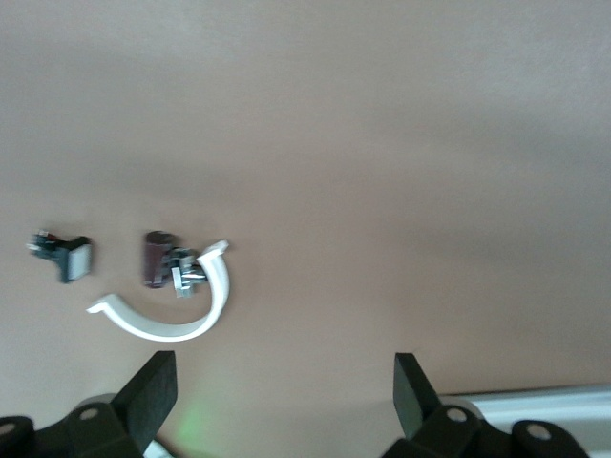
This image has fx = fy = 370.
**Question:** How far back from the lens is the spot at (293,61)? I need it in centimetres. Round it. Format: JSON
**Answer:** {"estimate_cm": 33}

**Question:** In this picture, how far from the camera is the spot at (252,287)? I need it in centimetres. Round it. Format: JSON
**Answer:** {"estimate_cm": 44}

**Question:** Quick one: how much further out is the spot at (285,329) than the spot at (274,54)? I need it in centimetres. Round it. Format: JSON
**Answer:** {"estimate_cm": 13}

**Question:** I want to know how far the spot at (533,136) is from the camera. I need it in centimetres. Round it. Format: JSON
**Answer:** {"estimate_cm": 34}

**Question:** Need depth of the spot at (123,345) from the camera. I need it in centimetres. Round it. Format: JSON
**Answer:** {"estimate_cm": 50}

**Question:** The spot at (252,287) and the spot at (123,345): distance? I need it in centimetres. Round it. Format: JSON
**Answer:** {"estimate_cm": 21}

